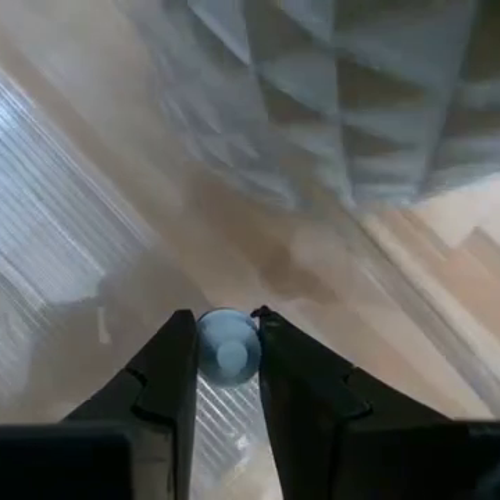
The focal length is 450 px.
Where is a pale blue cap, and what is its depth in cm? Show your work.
Position in the image: (222, 346)
Endpoints: (228, 308), (230, 386)
Size in the image = sqrt((230 - 228)^2 + (386 - 308)^2) = 78 px
True size: about 1.7 cm
Distance = focal length * true size / size in the image = 450 * 1.7 / 78 = 9.8 cm
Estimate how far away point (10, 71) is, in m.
0.17
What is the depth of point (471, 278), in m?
0.17
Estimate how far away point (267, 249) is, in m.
0.17
